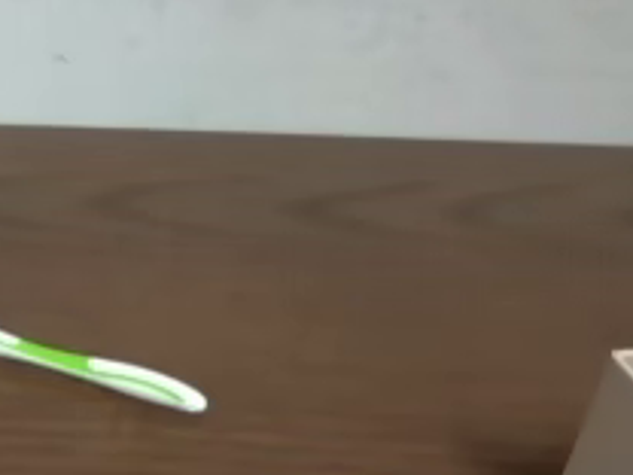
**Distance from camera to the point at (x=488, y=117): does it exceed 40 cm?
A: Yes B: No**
A

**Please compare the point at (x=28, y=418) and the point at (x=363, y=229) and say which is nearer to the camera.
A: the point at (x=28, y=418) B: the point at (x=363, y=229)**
A

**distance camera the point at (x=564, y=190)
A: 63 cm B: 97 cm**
A

